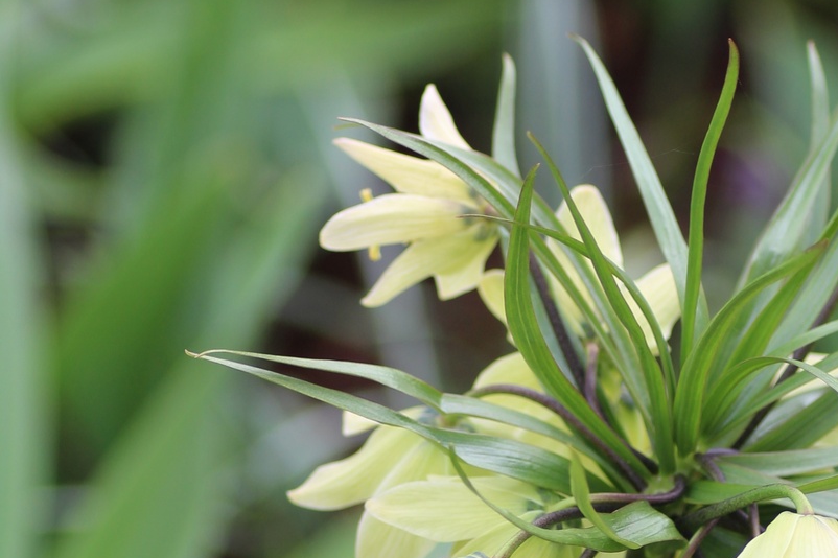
What's the camera's distance to the narrow green leaf at pixel [699, 211] (centimeters)? Roughly is fine.
roughly 46 cm
